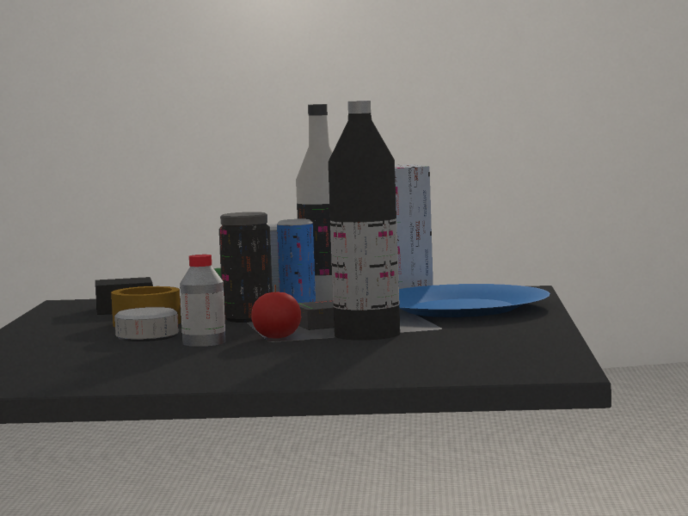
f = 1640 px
Weighing the point at (x=585, y=110) against the bottle at pixel (x=202, y=304) for camera distance, the nearer is the bottle at pixel (x=202, y=304).
The plate at pixel (x=466, y=299) has a depth from the camera of 2.4 m.
From the viewpoint of this photo, the can at pixel (x=297, y=259) is 2.4 m away.
Judging by eye, the jar at pixel (x=244, y=262) is 2.3 m from the camera.
